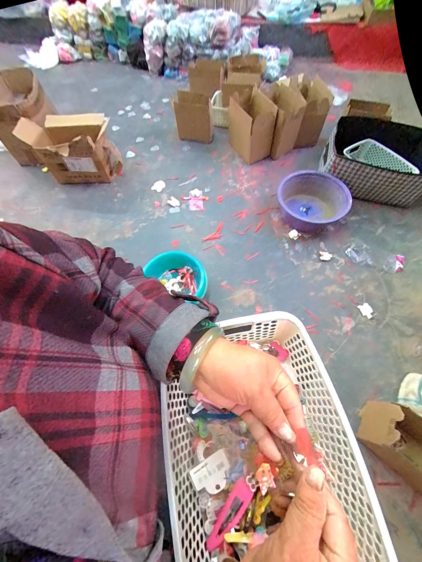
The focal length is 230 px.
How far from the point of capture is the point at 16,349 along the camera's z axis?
0.488 ft

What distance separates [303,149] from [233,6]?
3.468ft

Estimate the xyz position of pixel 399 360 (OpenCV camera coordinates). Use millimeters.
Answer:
(623, 263, 753)

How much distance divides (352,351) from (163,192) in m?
1.05

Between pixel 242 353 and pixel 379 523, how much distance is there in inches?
7.99

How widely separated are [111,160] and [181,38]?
91.9 cm

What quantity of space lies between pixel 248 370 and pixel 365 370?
2.438ft

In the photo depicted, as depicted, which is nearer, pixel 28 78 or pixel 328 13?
pixel 28 78

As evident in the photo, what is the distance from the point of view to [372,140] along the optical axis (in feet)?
3.52

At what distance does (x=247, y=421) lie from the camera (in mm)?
229

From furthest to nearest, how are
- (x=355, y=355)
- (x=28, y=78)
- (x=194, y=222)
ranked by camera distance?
1. (x=28, y=78)
2. (x=194, y=222)
3. (x=355, y=355)

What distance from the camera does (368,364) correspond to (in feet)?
2.47

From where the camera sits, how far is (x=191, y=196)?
1099mm

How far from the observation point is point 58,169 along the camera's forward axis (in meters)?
1.15

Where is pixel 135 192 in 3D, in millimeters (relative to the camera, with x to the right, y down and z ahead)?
(-373, -439, 1133)

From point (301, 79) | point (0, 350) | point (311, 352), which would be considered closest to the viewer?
point (0, 350)

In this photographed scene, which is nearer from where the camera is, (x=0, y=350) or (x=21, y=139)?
(x=0, y=350)

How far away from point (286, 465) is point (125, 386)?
159 mm

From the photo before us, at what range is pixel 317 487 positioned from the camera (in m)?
0.18

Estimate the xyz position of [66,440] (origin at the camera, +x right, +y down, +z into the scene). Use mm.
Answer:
(-98, 108, 153)

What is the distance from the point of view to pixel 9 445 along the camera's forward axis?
4.76 inches

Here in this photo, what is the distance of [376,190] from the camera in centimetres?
96.6

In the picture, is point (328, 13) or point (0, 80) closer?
point (0, 80)
